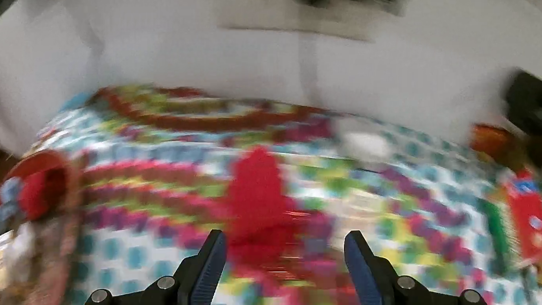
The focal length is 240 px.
Prompt: Teleop here, how wide is the red cloth so I can set the jaws?
A: 0.159 m
B: 0.280 m
C: 0.051 m
D: 0.090 m
Response: C: 0.051 m

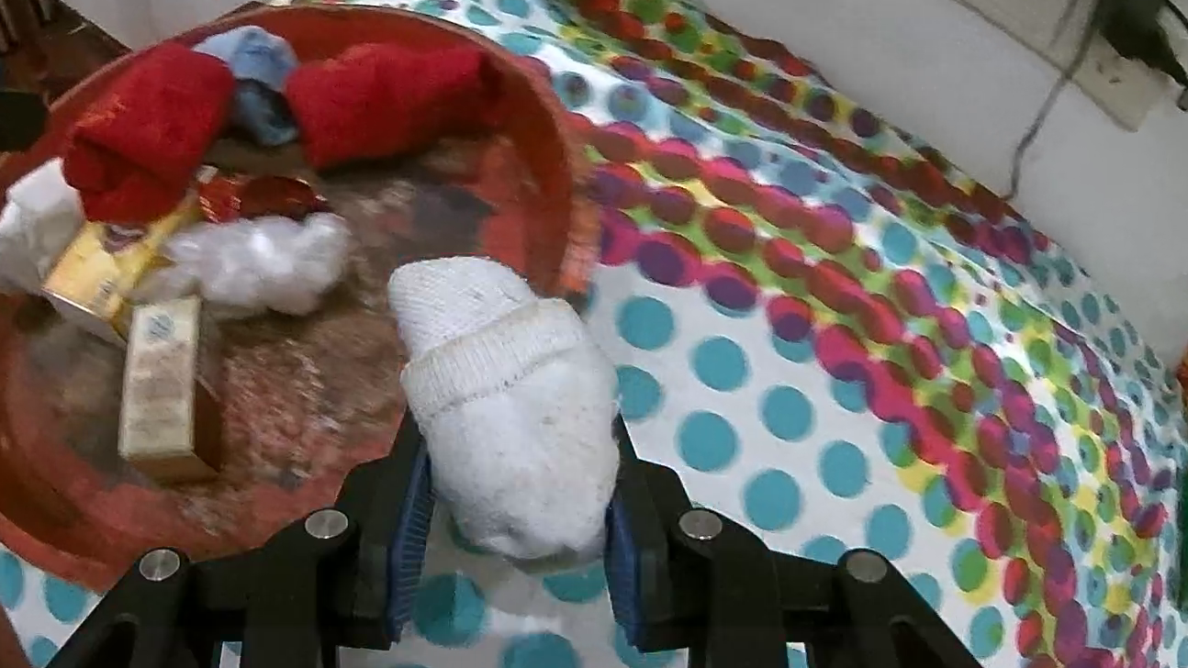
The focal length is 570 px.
Prompt: Teleop here, how wide is the rolled white sock so I can set the jaws?
A: 0.062 m
B: 0.037 m
Response: B: 0.037 m

